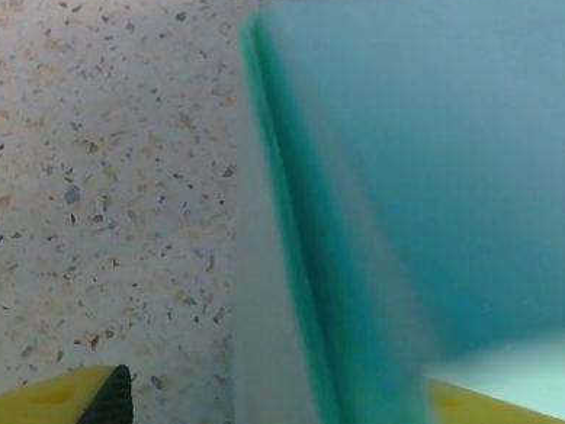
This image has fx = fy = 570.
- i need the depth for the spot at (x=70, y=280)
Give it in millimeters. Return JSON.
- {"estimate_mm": 144}
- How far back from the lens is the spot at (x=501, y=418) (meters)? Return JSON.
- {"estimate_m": 0.074}
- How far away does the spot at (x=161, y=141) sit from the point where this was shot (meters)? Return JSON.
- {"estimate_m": 0.156}
